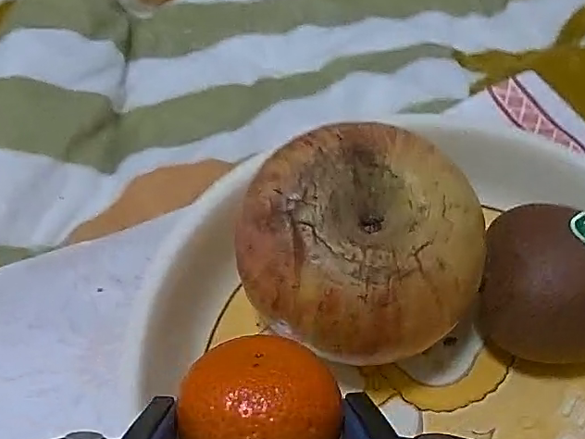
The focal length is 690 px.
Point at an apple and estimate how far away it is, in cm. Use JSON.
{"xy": [356, 226], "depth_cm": 18.3}
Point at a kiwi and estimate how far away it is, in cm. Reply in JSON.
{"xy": [567, 289], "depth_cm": 19.6}
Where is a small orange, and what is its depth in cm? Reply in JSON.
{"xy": [259, 414], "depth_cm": 13.7}
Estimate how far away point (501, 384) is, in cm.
21.7
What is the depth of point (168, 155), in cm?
53.7
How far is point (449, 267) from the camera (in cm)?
18.3
